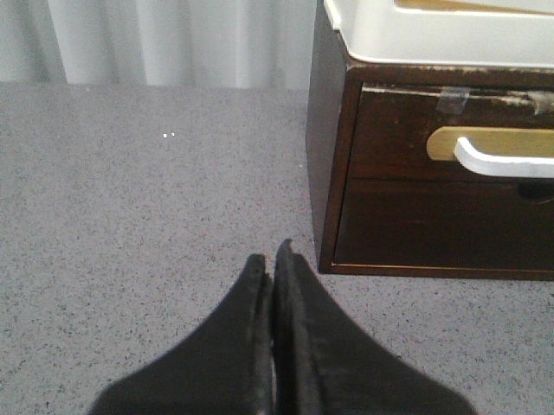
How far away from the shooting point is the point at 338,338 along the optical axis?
0.075 m

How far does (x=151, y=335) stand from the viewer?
0.354m

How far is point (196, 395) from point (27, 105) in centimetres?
75.8

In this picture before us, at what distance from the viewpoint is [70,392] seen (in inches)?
12.36

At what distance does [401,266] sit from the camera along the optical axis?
0.401m

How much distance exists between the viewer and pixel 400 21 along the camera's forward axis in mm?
275

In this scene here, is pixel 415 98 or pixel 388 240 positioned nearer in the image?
pixel 415 98

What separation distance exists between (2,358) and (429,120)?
1.229 feet

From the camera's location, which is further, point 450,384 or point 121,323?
point 121,323

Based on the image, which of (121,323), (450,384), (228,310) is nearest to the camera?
(228,310)

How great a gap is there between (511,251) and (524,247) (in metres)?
0.011

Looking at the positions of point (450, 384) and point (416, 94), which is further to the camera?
point (450, 384)

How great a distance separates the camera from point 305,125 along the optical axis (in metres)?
0.652

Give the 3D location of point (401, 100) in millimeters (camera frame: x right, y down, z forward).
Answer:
(87, -62, 301)

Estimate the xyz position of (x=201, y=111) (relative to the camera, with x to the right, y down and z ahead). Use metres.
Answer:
(-0.122, -0.122, 0.680)

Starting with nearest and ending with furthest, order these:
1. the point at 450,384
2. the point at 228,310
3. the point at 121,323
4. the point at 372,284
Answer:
the point at 228,310 < the point at 450,384 < the point at 121,323 < the point at 372,284

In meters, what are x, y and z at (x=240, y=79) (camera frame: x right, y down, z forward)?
(-0.066, -0.193, 0.750)

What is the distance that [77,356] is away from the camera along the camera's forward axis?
1.105ft

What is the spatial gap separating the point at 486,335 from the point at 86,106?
0.633 m

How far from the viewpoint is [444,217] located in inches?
14.34

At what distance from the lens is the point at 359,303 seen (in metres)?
0.384

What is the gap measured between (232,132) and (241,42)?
179mm

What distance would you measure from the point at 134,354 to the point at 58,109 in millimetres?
480
